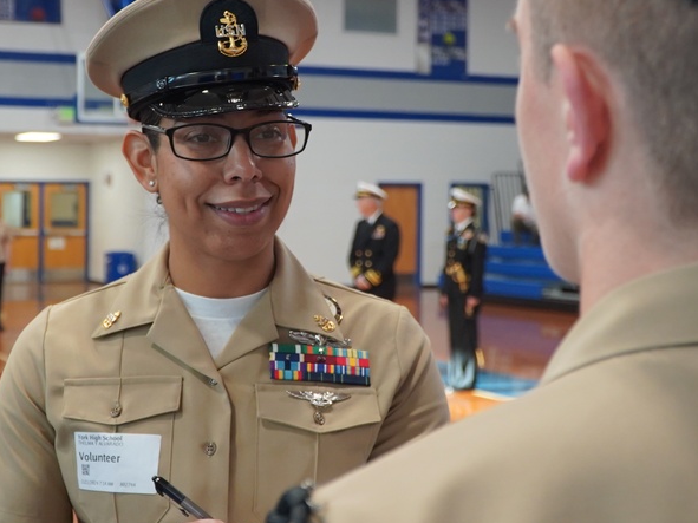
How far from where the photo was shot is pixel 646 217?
70cm

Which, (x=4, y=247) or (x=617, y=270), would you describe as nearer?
(x=617, y=270)

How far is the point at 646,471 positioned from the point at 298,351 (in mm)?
1173

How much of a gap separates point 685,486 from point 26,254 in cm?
1984

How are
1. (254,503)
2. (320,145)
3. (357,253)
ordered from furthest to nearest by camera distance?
(320,145) > (357,253) > (254,503)

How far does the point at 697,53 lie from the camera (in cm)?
67

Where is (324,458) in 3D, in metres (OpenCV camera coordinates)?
(-0.04, 0.30, 1.70)

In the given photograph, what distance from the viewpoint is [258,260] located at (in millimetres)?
1851

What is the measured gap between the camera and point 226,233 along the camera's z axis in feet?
5.80

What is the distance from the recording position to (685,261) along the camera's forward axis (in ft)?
2.28

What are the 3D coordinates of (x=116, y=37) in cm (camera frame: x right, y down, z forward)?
(-38, -37, 177)

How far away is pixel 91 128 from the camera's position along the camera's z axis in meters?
17.2

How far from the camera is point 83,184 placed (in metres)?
19.7

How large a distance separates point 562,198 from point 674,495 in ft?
0.67

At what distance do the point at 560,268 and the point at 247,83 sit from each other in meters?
1.07

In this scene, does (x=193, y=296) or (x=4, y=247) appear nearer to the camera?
(x=193, y=296)

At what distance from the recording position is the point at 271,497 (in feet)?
5.59

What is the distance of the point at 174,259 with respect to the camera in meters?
1.87

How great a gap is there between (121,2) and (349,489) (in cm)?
1713

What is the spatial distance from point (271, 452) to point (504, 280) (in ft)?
53.6

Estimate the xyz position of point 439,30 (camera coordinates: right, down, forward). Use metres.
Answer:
(1.62, -4.14, 19.64)

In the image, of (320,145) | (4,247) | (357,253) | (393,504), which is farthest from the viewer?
(320,145)

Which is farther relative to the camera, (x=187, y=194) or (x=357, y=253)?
(x=357, y=253)
